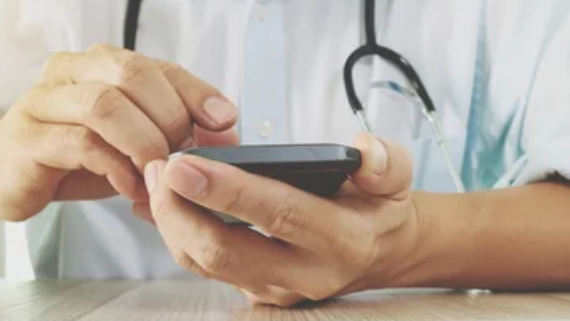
> For this photo, is point (55, 113) or point (230, 169) closer to the camera?
point (230, 169)
> At what distance from the camera does the black smartphone at (288, 164) appear, in m? Leave out the unit.
0.441
> If I'm looking through this camera, how far away is point (201, 244), in m? Leave out the unit.
0.487
> dist point (201, 244) to the black smartphone at (288, 164), in m? Leave out the unit.
0.072
> I'd like to know the distance between point (307, 212) and point (230, 169). Use m. Leave out the unit.
0.050
